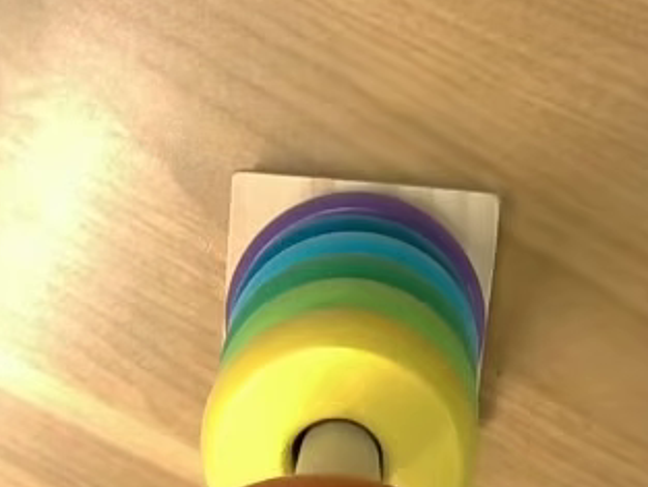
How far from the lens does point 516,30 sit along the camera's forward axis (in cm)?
25.8

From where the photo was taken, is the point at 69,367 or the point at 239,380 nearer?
the point at 239,380

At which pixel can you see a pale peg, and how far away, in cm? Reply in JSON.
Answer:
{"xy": [340, 452], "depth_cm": 13.7}

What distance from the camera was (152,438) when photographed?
28.6 centimetres

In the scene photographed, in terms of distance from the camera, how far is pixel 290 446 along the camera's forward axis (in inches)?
5.86

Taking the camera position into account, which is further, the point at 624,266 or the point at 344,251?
the point at 624,266

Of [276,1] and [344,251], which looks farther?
[276,1]

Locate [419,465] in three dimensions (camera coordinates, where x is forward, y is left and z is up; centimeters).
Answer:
(14.9, -1.8, -4.1)

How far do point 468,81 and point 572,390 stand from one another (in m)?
0.110

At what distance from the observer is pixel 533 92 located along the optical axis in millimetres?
261

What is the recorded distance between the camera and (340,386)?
0.146 meters

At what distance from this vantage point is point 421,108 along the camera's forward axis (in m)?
0.264

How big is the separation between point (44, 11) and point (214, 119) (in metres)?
0.066

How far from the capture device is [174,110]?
269 millimetres

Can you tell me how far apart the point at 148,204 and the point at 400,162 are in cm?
8.6

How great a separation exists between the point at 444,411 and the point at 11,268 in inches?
7.39

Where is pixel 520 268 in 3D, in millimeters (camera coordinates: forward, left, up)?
(269, -66, -8)

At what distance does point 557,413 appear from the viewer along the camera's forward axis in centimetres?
27.6

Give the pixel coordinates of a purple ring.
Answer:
[357,204]
